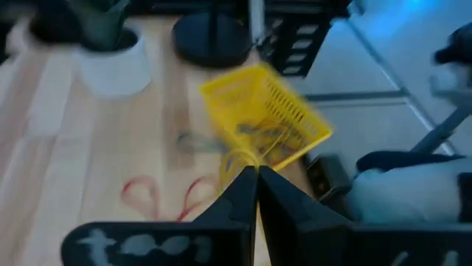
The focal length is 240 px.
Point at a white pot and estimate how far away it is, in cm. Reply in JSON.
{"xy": [115, 70], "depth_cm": 32.3}
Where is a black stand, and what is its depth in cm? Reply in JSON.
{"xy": [212, 40], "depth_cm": 44.2}
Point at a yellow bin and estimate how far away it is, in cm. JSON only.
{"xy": [268, 123], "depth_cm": 36.4}
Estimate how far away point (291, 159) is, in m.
0.266
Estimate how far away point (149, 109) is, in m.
0.360
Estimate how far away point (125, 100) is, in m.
0.364
